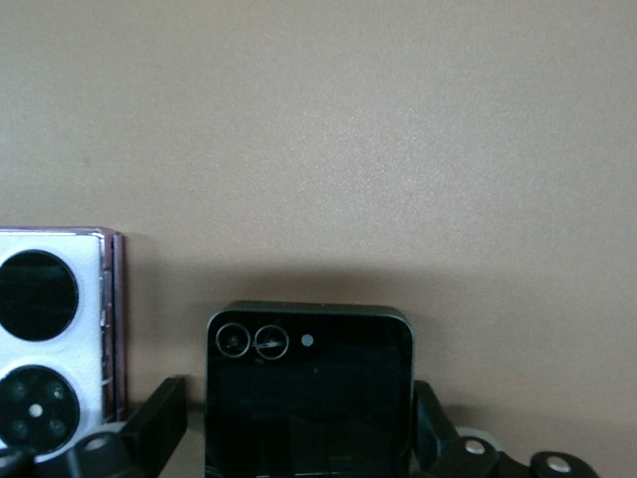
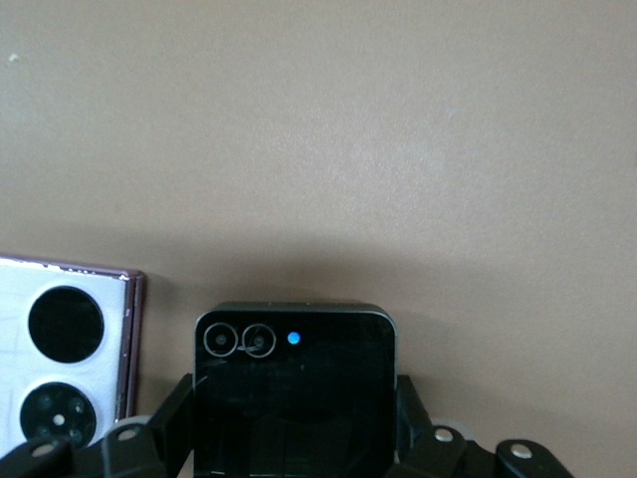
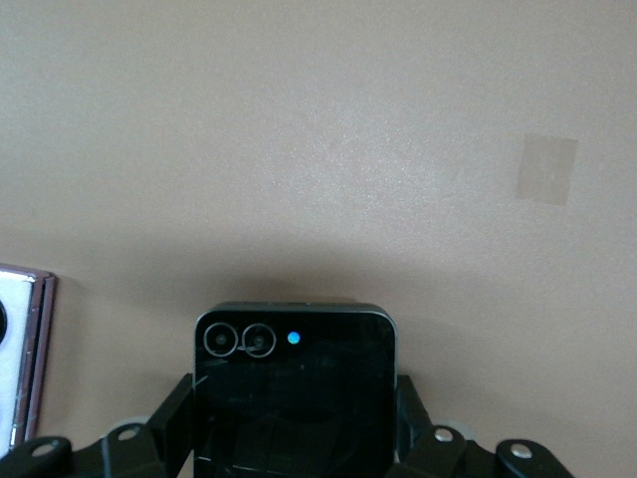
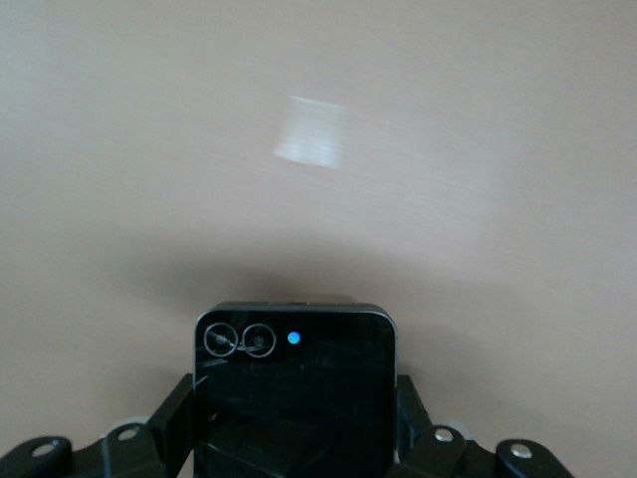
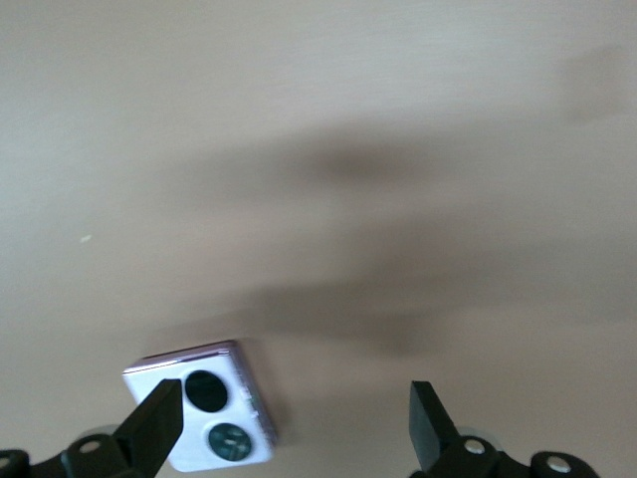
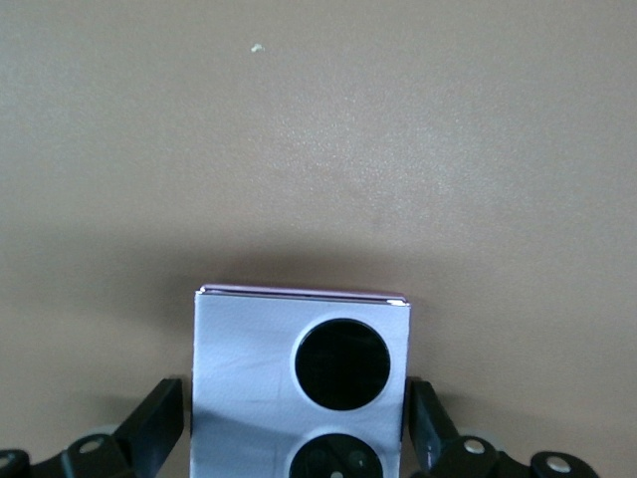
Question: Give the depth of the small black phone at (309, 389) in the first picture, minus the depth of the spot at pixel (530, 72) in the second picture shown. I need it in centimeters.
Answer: -2.7

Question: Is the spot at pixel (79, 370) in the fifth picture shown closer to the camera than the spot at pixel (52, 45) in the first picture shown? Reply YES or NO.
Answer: NO

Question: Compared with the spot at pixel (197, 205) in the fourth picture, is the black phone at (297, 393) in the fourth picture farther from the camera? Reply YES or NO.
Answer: NO

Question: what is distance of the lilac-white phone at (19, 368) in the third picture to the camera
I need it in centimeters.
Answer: 16.7

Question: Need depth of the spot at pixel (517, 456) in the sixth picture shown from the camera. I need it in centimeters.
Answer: 14.9

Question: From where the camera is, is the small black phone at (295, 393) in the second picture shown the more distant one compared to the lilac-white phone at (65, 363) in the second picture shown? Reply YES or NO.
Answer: NO

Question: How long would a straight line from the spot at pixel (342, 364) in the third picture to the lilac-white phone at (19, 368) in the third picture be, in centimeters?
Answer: 14.4

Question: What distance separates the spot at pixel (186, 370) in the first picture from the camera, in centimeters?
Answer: 14.8

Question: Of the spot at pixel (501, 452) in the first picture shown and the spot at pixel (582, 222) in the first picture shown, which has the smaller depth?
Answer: spot at pixel (501, 452) in the first picture shown

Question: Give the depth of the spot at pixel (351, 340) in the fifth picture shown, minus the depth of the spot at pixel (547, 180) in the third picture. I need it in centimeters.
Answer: 5.9

